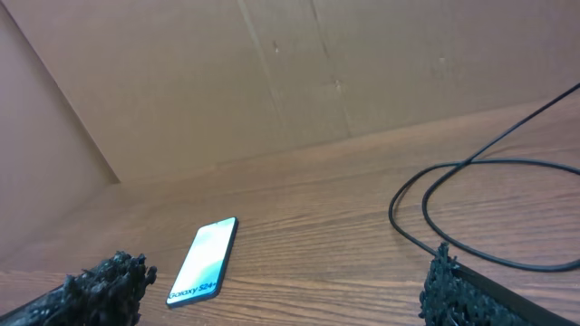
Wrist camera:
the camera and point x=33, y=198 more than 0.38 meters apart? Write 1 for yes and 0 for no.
1
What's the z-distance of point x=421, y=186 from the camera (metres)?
0.405
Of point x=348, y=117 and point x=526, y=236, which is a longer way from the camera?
point x=348, y=117
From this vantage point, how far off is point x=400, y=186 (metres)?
0.426
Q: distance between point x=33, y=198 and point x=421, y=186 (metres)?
1.037
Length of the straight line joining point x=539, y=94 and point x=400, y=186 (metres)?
0.306
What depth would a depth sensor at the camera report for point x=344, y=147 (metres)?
0.609
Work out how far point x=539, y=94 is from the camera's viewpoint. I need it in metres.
0.489
